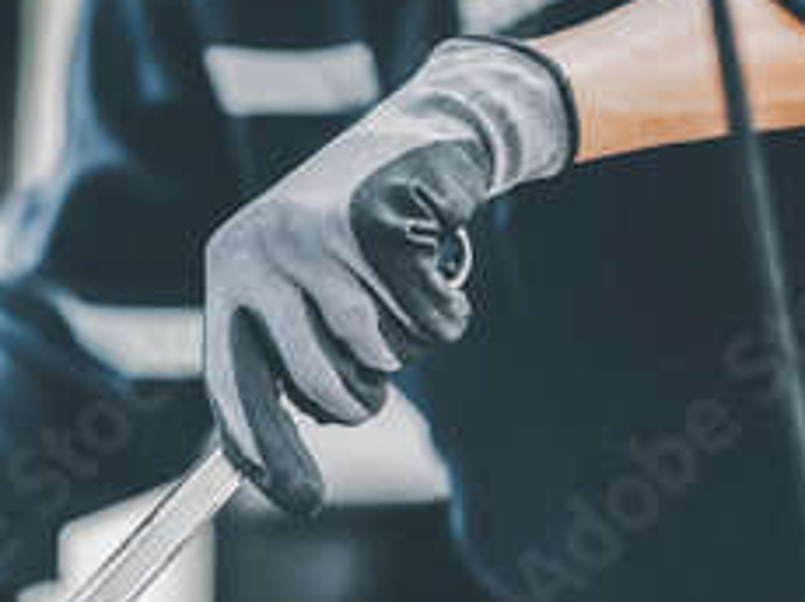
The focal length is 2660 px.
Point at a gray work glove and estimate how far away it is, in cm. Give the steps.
Pixel: (369, 253)
Opposite edges: (225, 449), (523, 47)
Size in pixels = sqrt((523 - 225)**2 + (449 - 47)**2) = 500 px
Physical size ~ 19.3 cm
Depth = focal length * physical size / size in pixels = 2660 * 19.3 / 500 = 102.7 cm
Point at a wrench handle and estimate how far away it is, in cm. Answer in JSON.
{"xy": [131, 568], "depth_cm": 103.8}
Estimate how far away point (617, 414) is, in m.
1.338
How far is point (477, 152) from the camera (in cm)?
101.5
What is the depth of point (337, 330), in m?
1.018
